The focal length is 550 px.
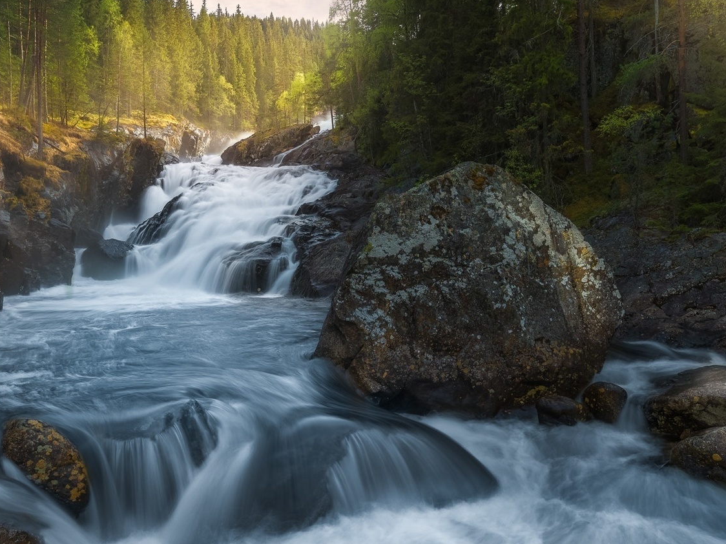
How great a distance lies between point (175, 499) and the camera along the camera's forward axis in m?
6.28

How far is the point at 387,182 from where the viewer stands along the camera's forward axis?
75.9 ft

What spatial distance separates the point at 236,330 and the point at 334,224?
10954 mm

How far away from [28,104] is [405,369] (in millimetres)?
39844

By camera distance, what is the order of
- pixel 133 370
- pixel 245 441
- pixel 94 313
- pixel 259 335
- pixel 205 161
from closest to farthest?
pixel 245 441
pixel 133 370
pixel 259 335
pixel 94 313
pixel 205 161

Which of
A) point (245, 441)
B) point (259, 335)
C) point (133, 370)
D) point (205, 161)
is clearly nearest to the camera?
point (245, 441)

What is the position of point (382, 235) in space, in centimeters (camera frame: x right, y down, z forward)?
(33, -58, 895)

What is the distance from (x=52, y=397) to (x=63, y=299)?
1124 cm

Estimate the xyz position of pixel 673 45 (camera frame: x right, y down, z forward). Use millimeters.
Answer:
(8848, -6437, 15233)

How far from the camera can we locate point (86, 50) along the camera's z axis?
150ft

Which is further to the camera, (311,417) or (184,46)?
(184,46)

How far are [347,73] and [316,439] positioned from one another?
34.4 meters

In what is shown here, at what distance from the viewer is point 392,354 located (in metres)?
8.44

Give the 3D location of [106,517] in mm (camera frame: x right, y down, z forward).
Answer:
(-2639, 2545, 5820)

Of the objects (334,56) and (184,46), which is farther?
(184,46)

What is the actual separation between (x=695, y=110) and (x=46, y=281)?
21923 millimetres

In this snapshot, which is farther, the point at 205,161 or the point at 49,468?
the point at 205,161

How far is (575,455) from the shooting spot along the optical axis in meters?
7.42

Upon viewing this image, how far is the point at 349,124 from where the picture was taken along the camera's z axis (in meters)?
37.5

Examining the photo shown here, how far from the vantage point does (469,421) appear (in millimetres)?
8148

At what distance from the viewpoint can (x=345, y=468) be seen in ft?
22.1

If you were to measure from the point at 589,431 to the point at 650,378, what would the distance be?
8.34ft

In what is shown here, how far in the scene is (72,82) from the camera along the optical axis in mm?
40308
